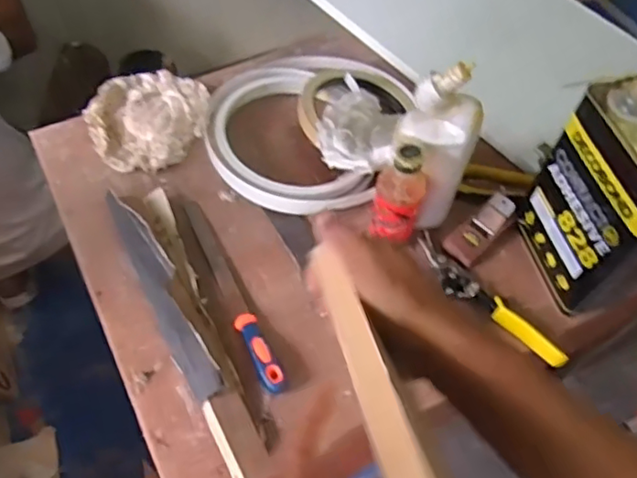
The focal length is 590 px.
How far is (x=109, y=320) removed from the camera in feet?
2.372

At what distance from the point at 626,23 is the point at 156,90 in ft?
6.669

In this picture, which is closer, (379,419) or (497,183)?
(379,419)

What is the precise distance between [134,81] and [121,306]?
372mm

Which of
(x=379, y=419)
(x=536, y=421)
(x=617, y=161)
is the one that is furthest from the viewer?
(x=617, y=161)

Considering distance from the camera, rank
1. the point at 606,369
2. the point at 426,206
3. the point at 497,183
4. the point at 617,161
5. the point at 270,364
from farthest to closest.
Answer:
1. the point at 606,369
2. the point at 497,183
3. the point at 426,206
4. the point at 270,364
5. the point at 617,161

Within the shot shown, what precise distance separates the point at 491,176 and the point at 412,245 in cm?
16.4

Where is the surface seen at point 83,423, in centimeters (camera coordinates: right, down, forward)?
(-57.9, 45.5, 146.2)

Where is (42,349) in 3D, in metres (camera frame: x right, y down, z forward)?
(-0.707, 0.283, 1.521)

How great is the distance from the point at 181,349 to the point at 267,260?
169mm

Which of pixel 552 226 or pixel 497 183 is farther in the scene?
pixel 497 183

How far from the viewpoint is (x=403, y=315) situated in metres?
0.356

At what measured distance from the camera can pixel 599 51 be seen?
38.29 inches

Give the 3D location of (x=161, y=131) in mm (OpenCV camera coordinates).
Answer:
(-226, -155, 854)

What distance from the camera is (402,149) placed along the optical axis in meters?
0.651

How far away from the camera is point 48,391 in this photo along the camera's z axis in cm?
151.5

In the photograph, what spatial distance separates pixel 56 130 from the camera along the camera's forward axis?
86.8 centimetres

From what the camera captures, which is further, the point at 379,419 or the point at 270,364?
the point at 270,364

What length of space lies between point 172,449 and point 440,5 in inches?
32.53

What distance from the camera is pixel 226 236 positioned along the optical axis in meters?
0.789

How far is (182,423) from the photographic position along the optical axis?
2.193ft

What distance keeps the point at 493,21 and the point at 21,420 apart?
4.416 ft

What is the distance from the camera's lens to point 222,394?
2.140 feet
